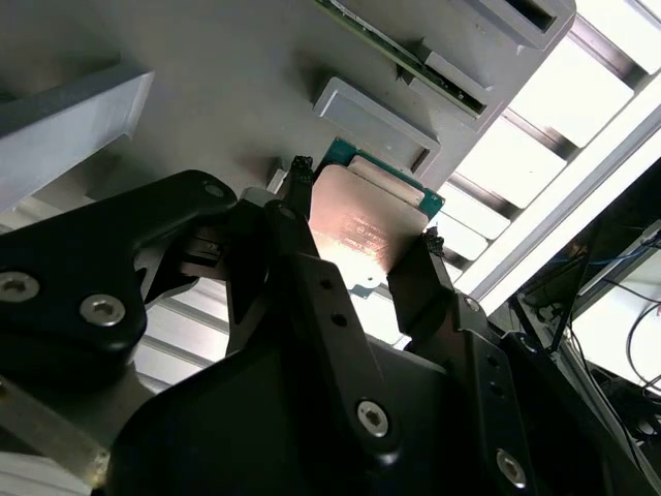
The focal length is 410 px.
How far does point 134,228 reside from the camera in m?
0.08

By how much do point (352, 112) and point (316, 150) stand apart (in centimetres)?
2.8

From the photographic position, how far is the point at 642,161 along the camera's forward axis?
0.20 meters

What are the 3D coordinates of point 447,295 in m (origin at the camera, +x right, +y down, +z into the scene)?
(0.036, 0.015, 0.125)

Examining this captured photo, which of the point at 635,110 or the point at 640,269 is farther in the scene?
the point at 640,269

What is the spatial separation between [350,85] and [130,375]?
0.15m

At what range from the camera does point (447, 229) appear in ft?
0.74

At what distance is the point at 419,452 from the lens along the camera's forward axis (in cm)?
6.8

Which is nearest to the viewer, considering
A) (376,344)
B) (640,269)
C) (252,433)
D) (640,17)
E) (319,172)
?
(252,433)

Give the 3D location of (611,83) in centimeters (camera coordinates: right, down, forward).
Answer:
(12.8, -7.4, 18.3)

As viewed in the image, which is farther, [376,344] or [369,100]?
[369,100]

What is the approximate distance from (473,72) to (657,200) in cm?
98.2

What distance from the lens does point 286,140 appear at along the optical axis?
0.634ft

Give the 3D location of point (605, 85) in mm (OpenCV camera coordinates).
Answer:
(126, -73, 184)

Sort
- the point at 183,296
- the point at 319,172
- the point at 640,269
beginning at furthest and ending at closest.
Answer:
the point at 640,269
the point at 183,296
the point at 319,172

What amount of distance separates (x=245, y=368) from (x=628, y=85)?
212mm

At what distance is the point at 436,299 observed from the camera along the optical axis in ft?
0.42

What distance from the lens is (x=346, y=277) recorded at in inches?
6.13

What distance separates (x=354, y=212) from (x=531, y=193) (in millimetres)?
123

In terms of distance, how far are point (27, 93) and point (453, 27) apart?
19.1cm

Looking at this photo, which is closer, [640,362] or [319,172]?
[319,172]

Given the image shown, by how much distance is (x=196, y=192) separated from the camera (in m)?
0.10

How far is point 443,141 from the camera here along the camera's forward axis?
0.625 feet
